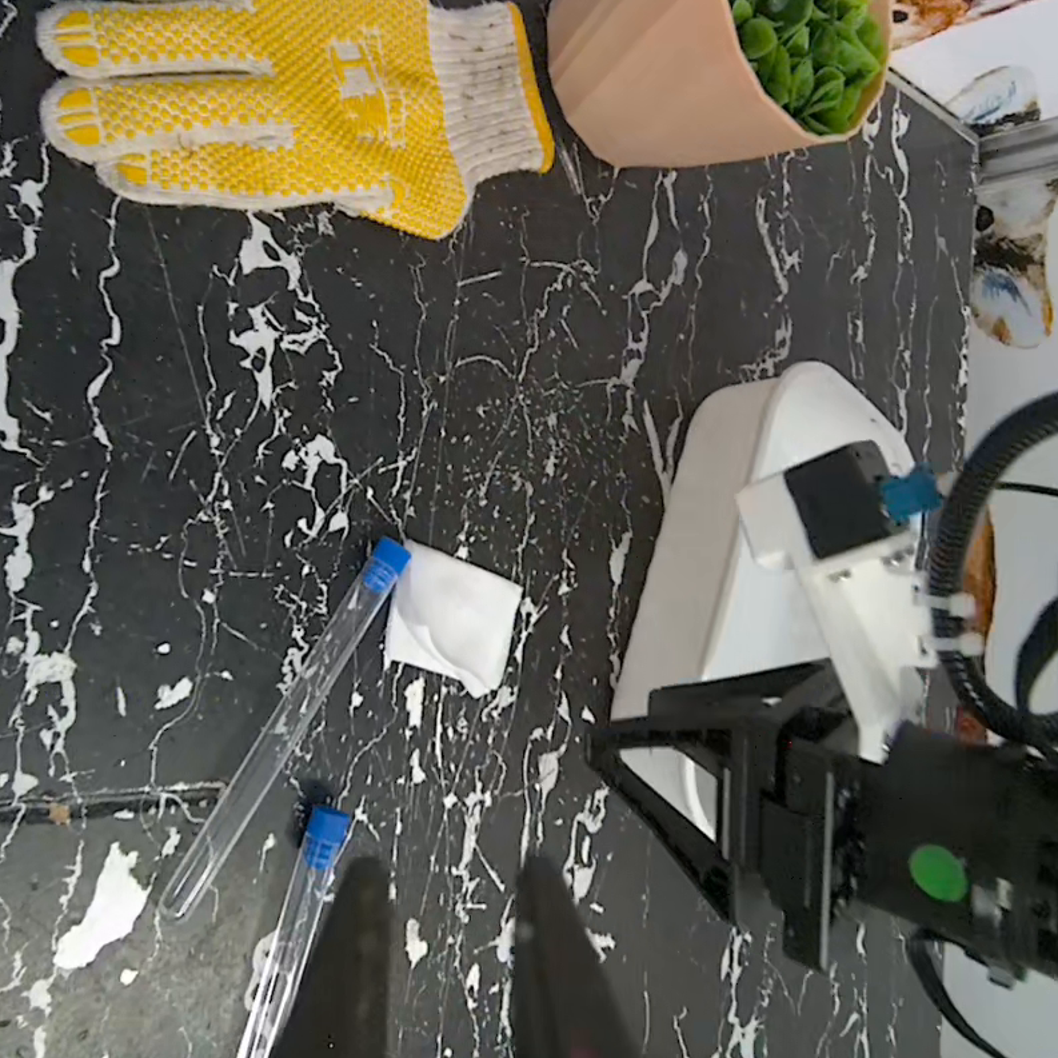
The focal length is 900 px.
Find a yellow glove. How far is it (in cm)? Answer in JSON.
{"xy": [274, 82], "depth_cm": 35.6}
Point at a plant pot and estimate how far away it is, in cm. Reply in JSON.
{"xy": [665, 99], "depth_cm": 40.6}
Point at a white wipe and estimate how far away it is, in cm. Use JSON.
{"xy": [451, 615], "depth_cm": 41.2}
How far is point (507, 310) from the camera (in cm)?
44.6
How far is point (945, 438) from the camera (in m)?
0.705
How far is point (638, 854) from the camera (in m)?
0.491
